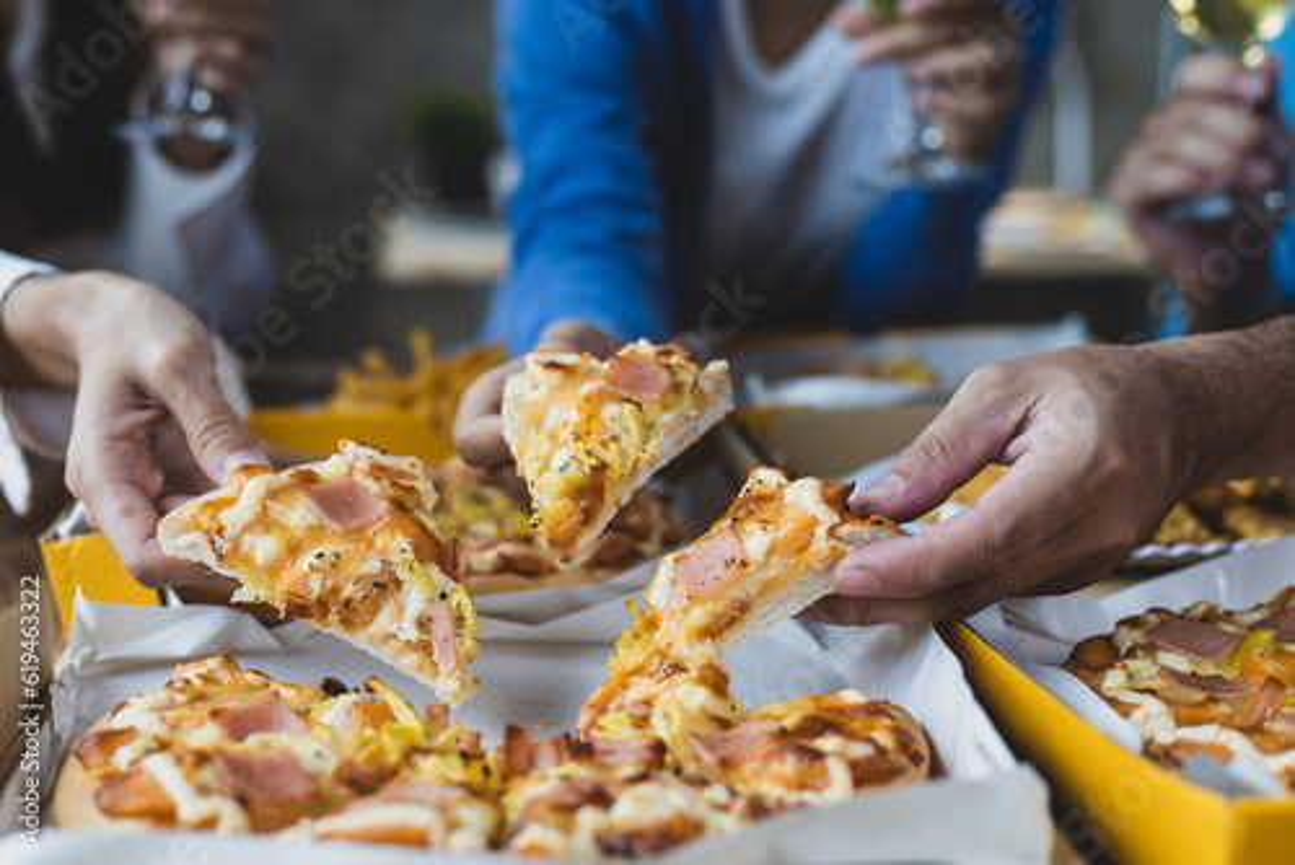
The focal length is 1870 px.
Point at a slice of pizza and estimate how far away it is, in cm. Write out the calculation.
Location: (343, 558)
Opposite edges: (211, 493), (475, 628)
Size in pixels = √((475 - 211)² + (628 - 493)²) = 297 px
Physical size ≈ 9.0 cm
Distance from the camera = focal length · physical size / size in pixels = 1870 · 9.0 / 297 = 56.7 cm
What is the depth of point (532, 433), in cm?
63.7
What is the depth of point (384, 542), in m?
0.572
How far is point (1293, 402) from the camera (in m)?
0.620
